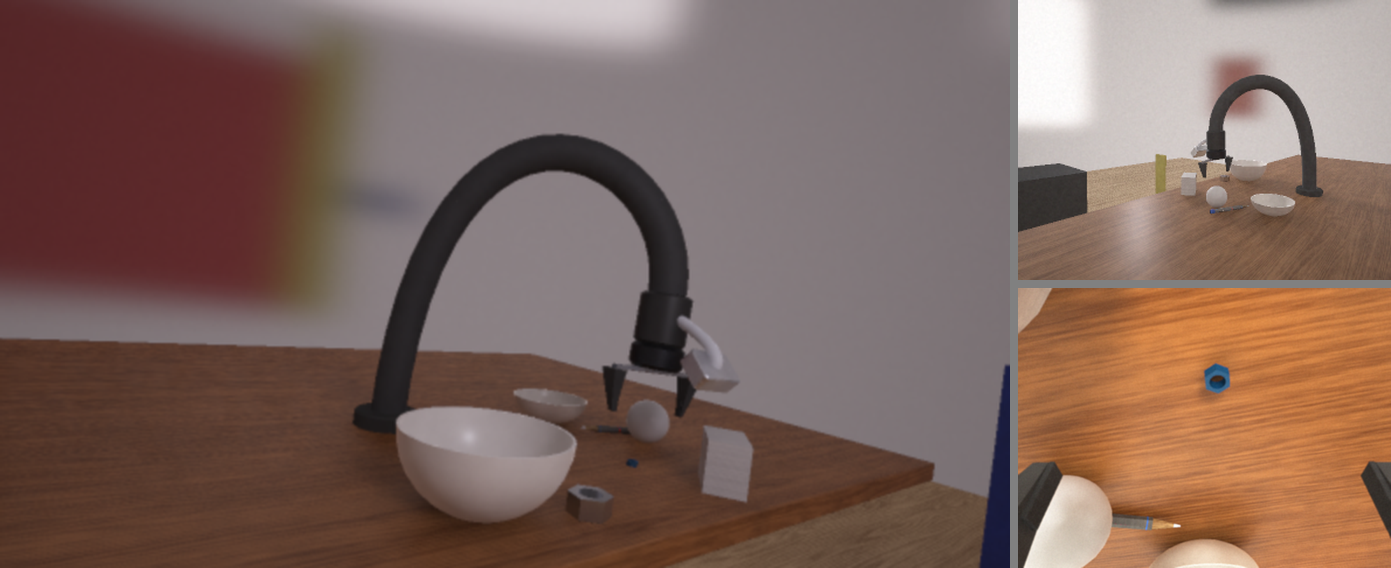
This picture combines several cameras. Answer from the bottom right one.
Is the point at (1348, 488) more in the foreground than the nut located at (1218, 384)? -> no
Report the depth value at the ball located at (1072, 526). -> roughly 6.4 in
How much distance separates the camera from the point at (1155, 334)? -> roughly 5.3 in
